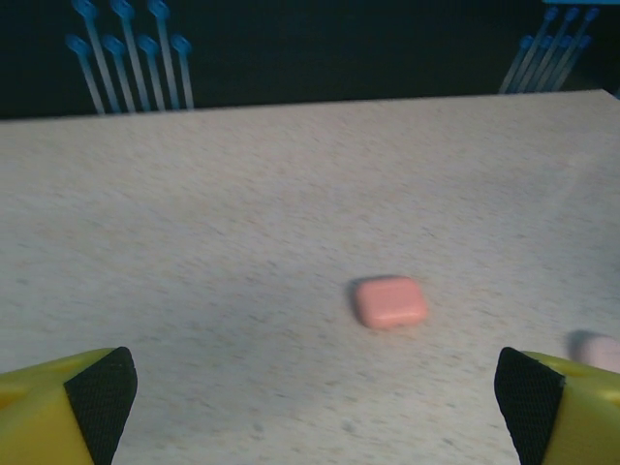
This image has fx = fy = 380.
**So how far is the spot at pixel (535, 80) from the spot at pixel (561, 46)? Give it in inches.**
2.3 inches

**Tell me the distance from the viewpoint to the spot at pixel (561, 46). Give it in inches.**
23.1 inches

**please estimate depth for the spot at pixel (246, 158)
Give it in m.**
0.451 metres

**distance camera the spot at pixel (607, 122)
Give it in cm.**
60.1 centimetres

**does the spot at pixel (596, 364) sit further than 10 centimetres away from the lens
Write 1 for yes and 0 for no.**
1

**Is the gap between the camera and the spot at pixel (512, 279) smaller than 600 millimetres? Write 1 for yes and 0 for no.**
1

